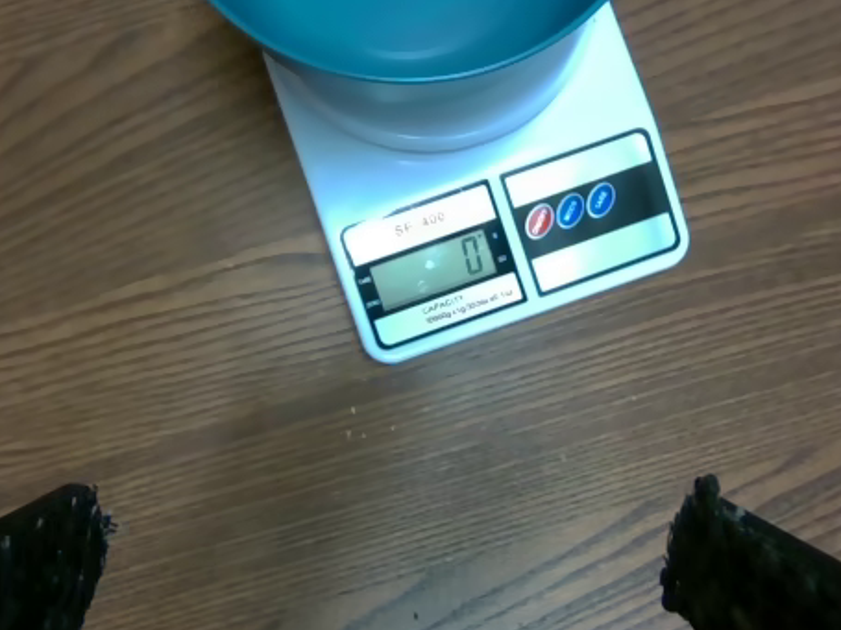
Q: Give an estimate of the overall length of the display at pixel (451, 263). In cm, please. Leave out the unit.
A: 5.1
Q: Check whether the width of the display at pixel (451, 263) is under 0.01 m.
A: no
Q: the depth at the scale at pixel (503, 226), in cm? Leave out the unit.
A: 26.0
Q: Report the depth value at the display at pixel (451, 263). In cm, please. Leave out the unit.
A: 26.0
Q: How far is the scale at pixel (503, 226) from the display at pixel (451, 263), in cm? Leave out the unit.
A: 2.8
